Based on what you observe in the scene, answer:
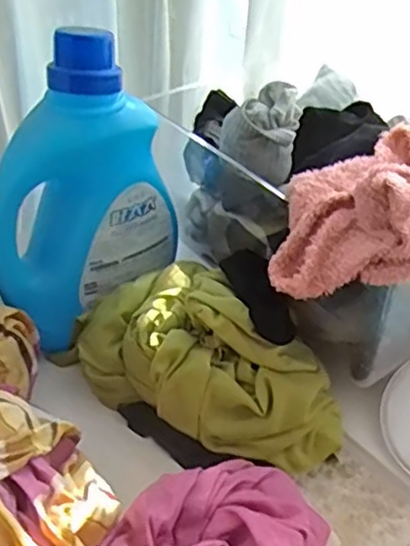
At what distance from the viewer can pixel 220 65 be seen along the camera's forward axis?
799mm

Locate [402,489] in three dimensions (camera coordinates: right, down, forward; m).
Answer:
(0.162, 0.178, 0.548)

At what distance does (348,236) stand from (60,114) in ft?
0.825

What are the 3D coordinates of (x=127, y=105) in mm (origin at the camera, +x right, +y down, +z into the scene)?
(-64, -140, 568)

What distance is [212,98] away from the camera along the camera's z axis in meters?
0.718

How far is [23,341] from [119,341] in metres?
0.086

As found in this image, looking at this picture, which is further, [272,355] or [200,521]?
[272,355]

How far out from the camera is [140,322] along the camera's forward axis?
56.6 centimetres

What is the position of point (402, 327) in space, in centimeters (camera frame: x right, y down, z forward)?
(16.3, 4.5, 54.6)

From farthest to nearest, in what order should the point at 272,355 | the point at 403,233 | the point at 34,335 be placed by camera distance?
the point at 34,335, the point at 272,355, the point at 403,233

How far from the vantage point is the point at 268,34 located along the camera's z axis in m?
0.725

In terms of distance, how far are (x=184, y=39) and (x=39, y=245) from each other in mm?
290

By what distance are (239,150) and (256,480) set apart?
0.296 m

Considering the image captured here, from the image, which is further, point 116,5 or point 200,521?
point 116,5

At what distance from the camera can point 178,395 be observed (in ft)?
1.851

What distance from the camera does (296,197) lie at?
0.509 m

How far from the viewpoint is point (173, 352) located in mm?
559

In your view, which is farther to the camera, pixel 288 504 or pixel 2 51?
pixel 2 51

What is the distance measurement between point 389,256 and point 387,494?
216 mm

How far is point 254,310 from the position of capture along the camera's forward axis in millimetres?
548

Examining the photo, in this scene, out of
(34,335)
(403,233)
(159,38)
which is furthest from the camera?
(159,38)

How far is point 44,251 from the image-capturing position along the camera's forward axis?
632 mm

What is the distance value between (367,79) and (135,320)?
1.453ft
